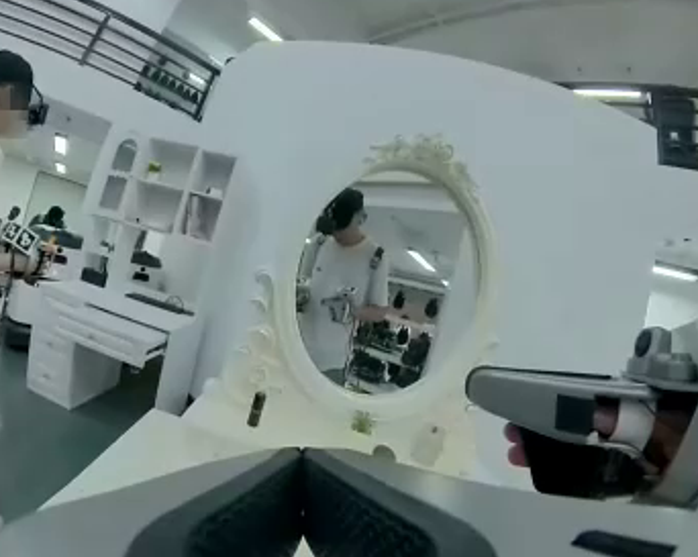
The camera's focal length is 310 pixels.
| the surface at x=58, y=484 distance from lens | 0.82 meters |
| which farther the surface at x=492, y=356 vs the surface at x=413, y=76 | the surface at x=413, y=76 |
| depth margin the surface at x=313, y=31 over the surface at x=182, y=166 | 2.40 meters |
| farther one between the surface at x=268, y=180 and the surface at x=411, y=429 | the surface at x=268, y=180 |
